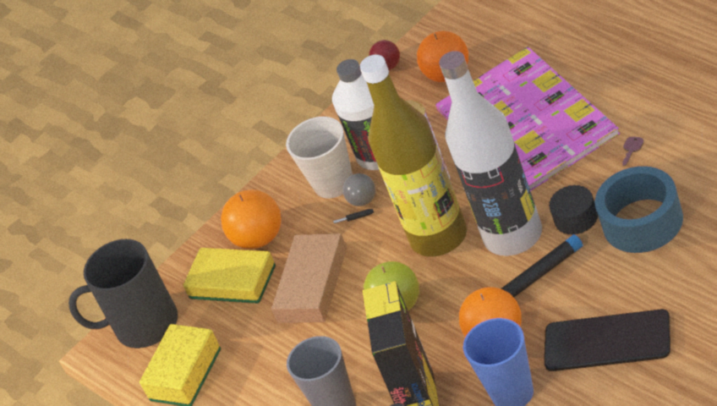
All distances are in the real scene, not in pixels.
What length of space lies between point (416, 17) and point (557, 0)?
1.149m

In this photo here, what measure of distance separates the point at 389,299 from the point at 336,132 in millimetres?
427

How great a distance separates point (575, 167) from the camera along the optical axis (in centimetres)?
288.6

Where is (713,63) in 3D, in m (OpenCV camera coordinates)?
(0.459, -0.181, 2.944)

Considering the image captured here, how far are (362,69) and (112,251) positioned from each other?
17.20 inches

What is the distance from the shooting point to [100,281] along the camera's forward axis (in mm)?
2881

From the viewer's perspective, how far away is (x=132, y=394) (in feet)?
9.298

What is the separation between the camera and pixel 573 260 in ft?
9.109

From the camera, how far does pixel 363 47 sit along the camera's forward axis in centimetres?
423.3

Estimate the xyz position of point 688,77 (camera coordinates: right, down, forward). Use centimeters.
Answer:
(42.7, -16.2, 293.9)

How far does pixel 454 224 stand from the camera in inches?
111.33

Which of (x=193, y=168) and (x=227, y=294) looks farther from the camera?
(x=193, y=168)

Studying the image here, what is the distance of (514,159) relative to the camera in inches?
107.33

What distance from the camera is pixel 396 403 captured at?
260.0 cm

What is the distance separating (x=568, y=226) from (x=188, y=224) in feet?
4.467

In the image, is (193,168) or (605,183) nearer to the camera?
(605,183)

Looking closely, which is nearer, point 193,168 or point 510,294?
point 510,294
